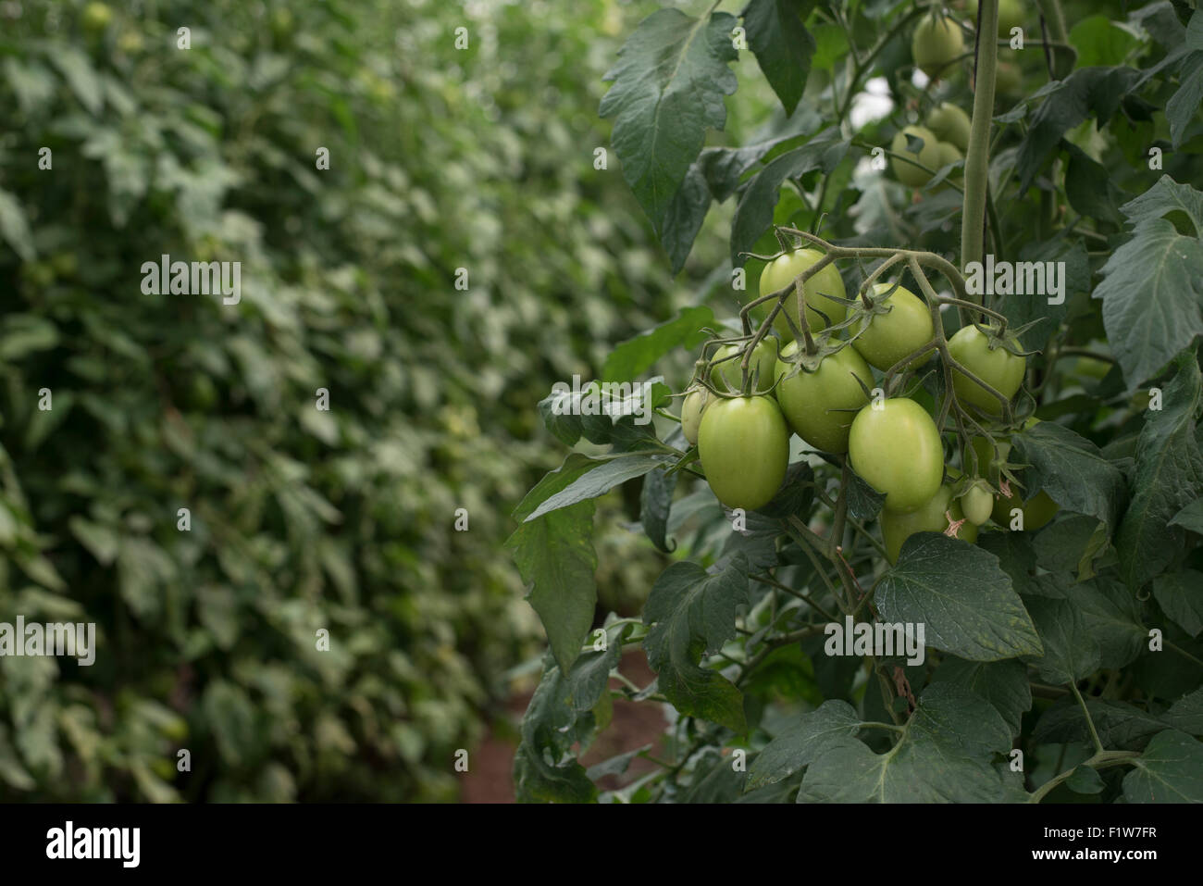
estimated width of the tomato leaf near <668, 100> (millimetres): 72
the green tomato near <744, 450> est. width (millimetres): 46
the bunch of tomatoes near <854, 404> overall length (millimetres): 195
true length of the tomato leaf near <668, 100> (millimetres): 113
